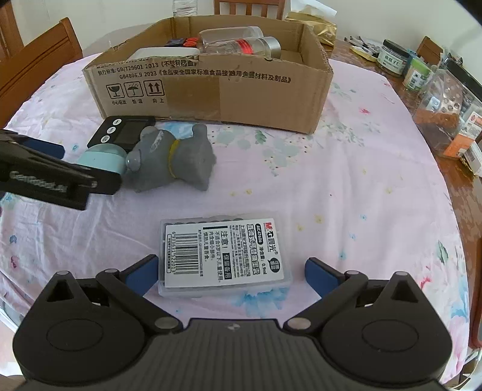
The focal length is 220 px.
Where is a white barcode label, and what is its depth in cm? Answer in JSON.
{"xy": [240, 251], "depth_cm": 14.6}
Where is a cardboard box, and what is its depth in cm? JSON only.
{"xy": [241, 88], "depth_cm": 17.9}
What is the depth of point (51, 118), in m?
0.240
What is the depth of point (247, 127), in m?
0.217
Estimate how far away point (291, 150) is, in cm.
20.6
